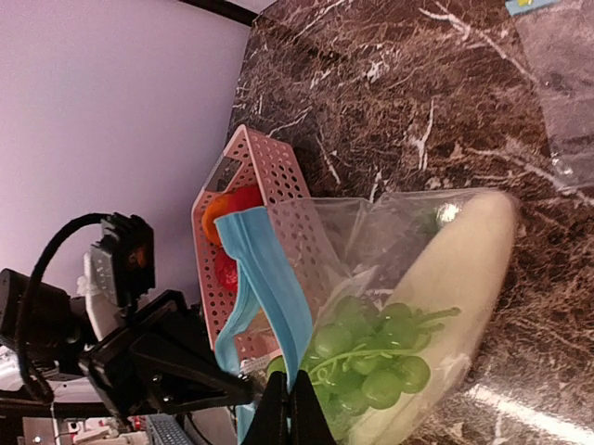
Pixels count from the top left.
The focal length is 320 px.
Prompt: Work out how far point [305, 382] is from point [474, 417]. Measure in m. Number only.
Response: 0.224

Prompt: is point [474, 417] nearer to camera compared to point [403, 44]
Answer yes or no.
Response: Yes

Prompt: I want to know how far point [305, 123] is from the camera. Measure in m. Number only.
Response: 0.432

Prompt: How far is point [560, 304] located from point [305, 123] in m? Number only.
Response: 0.373

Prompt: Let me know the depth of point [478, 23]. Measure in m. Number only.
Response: 0.225

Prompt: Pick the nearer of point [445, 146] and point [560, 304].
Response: point [560, 304]

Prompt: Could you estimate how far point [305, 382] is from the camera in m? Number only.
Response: 0.083

